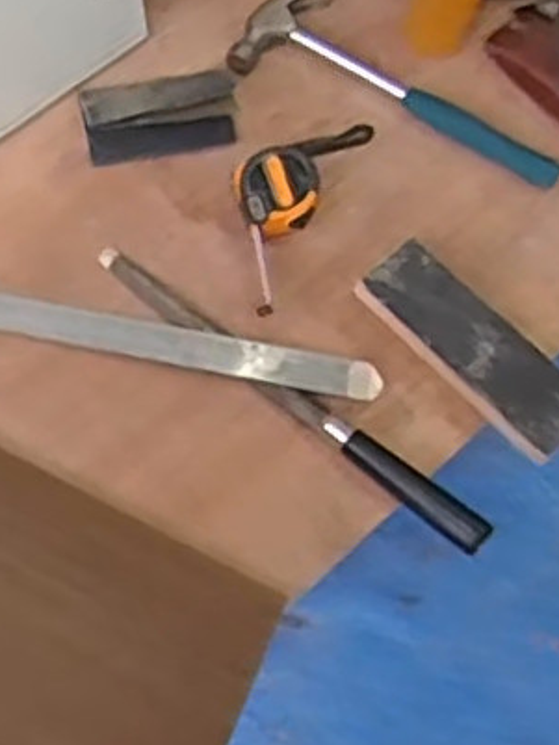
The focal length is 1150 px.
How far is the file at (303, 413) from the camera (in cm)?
79.6
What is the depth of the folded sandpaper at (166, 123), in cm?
87.0
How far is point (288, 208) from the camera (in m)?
0.833
